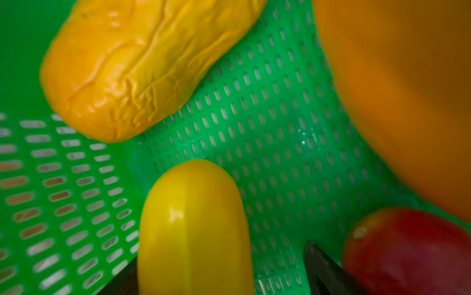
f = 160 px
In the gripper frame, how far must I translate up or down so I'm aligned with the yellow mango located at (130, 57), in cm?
It's 9.1 centimeters up in the gripper's frame.
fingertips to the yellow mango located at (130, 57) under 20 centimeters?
yes
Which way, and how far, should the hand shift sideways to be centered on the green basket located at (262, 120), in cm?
1.8 centimeters to the right, approximately.
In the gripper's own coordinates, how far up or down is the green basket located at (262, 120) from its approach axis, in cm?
Move the gripper 6.0 centimeters up.
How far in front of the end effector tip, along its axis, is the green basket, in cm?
3.7 centimeters in the pointing direction.
